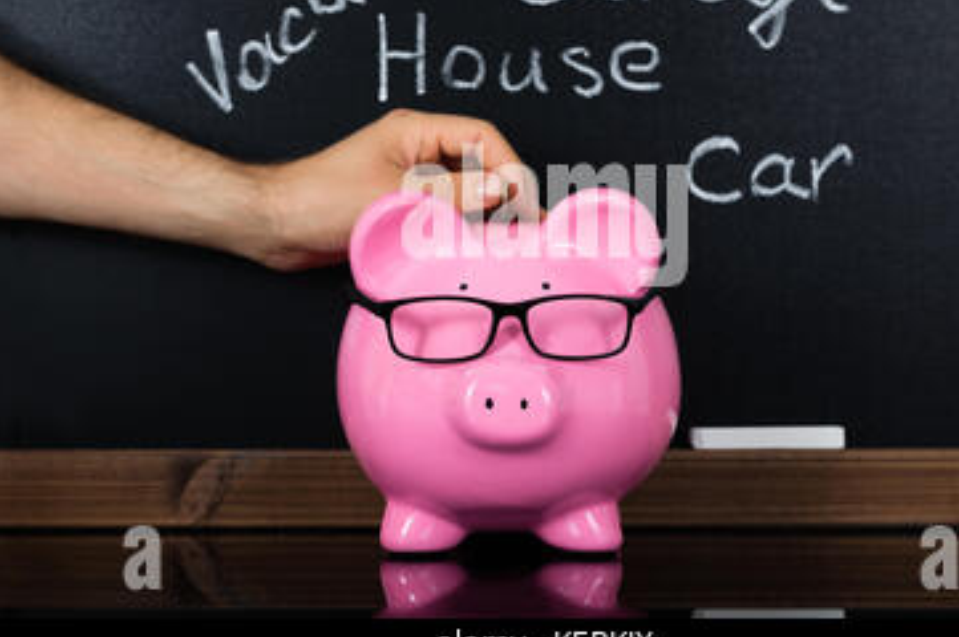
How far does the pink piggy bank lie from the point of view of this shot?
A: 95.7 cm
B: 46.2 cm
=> A: 95.7 cm
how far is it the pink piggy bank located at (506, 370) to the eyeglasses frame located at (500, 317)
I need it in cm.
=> 2.6 cm
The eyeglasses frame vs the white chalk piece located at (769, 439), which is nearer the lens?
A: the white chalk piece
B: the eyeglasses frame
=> B: the eyeglasses frame
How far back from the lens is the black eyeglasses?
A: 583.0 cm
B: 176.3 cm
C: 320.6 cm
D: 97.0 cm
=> D: 97.0 cm
